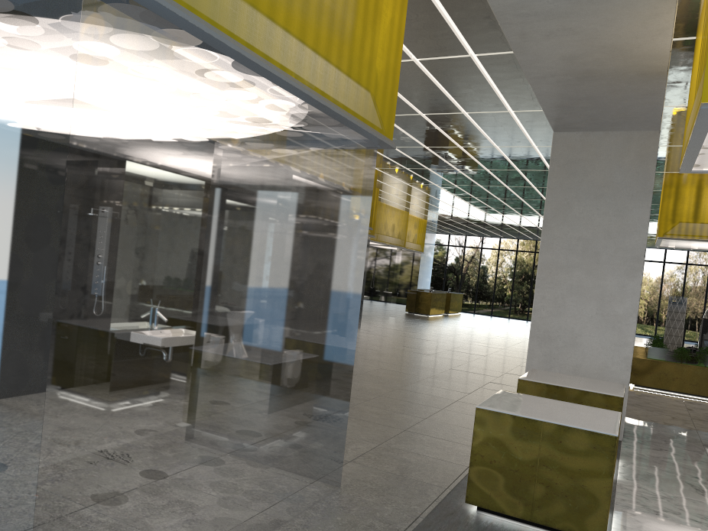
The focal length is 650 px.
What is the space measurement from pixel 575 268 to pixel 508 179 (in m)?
10.5

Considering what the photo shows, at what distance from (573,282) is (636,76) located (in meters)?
4.36

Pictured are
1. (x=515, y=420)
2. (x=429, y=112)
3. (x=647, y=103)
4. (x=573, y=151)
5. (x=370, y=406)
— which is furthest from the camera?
(x=429, y=112)

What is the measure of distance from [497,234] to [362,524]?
44.7 meters

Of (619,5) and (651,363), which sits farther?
(651,363)

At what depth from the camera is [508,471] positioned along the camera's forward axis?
7.34 m

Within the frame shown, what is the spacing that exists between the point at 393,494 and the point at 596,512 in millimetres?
1951

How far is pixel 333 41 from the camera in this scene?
232 inches

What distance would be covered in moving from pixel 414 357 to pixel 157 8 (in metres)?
17.8

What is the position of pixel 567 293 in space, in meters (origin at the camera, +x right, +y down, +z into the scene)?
(3.72, 0.50, 13.07)

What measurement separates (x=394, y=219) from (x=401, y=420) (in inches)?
972

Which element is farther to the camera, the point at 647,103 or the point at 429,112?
the point at 429,112

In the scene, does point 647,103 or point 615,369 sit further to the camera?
point 615,369

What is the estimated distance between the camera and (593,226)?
42.6 feet

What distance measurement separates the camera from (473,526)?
7100 millimetres

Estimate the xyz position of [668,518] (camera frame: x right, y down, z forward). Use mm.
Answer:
(3481, 2912, 8550)

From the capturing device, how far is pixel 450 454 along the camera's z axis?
983 cm

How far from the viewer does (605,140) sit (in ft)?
42.6

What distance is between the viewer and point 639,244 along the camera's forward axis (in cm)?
1274

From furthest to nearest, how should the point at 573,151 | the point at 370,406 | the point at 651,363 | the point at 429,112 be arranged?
the point at 651,363 > the point at 429,112 > the point at 573,151 > the point at 370,406

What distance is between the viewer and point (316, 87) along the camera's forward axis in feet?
18.6

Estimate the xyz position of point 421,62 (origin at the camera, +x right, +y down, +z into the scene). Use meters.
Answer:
(1.03, -3.27, 11.11)

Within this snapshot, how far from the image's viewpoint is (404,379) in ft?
52.9
